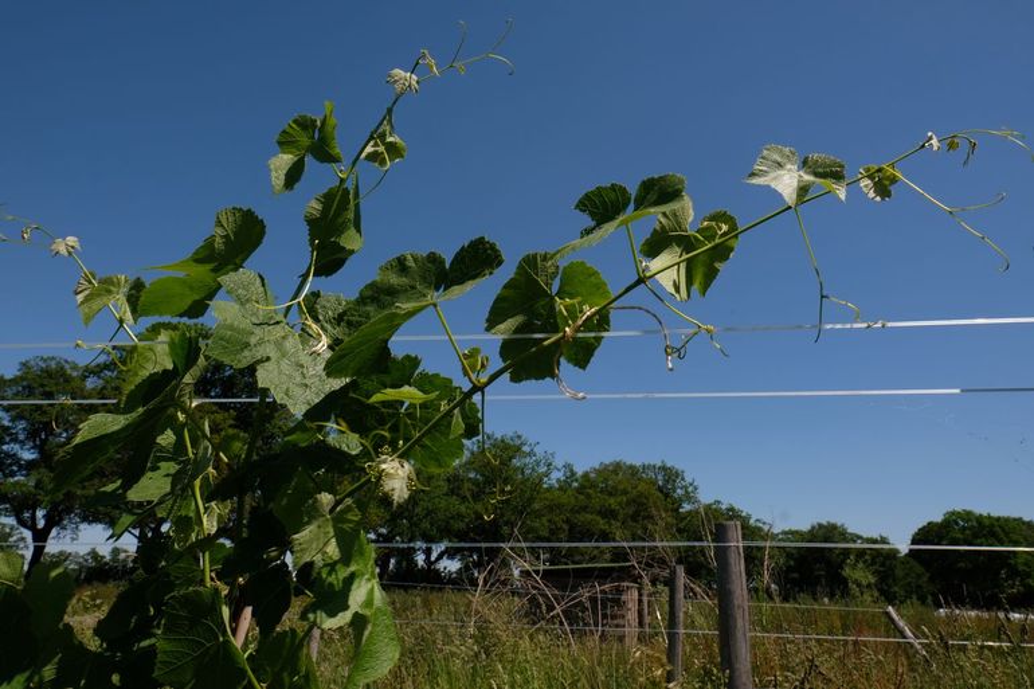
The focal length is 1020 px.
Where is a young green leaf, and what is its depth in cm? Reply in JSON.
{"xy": [267, 345], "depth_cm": 81.9}
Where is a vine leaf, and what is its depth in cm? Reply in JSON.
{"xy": [404, 301], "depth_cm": 84.7}
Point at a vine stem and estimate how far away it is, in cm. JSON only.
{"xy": [613, 302], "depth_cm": 84.0}
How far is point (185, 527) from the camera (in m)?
0.932
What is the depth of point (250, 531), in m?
0.852
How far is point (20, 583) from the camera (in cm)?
91.3
